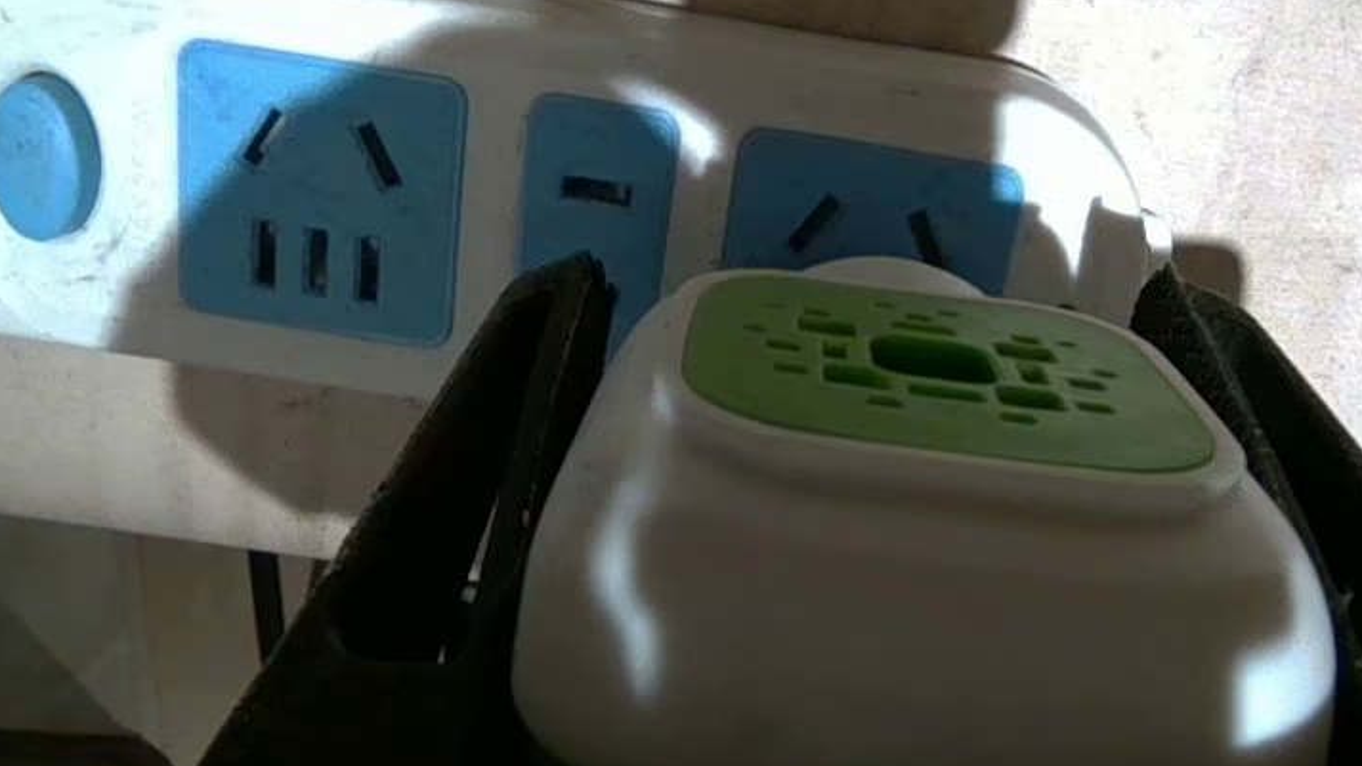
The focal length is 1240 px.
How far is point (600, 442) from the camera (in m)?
0.083
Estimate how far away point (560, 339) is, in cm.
10.7
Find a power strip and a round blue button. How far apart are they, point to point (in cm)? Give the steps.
Power strip: at (151, 140), depth ≈ 13.6 cm
Round blue button: at (41, 130), depth ≈ 13.6 cm
Gap across the image ≈ 1.2 cm
Depth gap = 13.6 − 13.6 = 0.0 cm
Distance = √(gap across the image² + depth gap²) = √(1.2² + 0.0²) = 1.2 cm
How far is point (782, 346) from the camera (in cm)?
8.9
